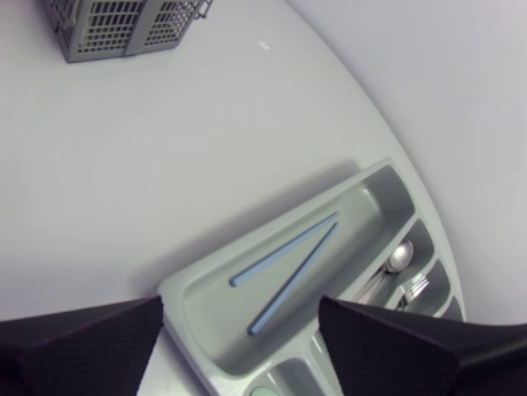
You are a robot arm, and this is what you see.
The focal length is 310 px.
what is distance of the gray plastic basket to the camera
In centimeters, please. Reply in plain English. From where the picture was taken, the gray plastic basket is about 20.8cm away.
